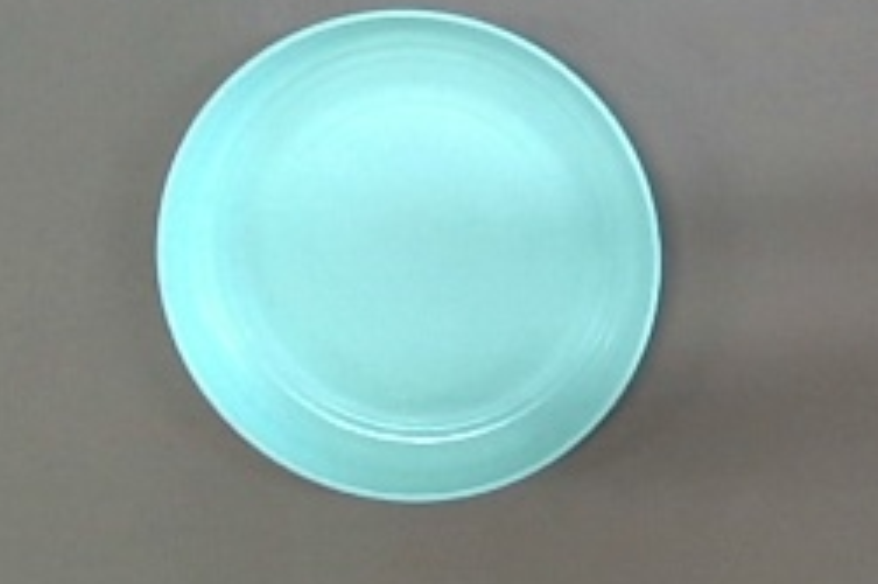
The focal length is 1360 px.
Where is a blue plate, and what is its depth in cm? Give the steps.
Location: (407, 243)
Opposite edges: (159, 255), (659, 255)
Size in pixels = 659 - 159 = 500 px
True size ≈ 19.8 cm
Depth = focal length × true size / size in pixels = 1360 × 19.8 / 500 = 53.9 cm
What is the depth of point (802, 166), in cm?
54.9
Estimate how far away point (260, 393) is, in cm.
55.1
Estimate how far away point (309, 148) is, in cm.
54.7
